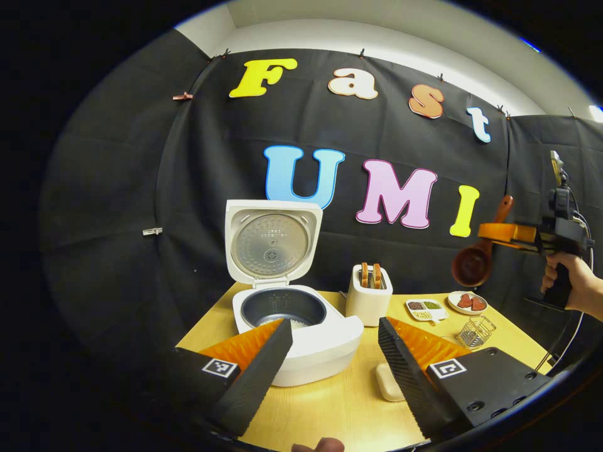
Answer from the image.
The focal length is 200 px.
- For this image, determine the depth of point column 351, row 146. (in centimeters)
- around 74.1 centimeters
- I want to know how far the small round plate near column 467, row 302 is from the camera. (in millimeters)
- around 590 millimeters
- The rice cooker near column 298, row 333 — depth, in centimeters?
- around 31.2 centimeters
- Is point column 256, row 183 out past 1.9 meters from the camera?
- no
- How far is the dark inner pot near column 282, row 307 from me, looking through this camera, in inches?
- around 20.7 inches
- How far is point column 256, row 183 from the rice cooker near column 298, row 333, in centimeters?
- around 64.0 centimeters
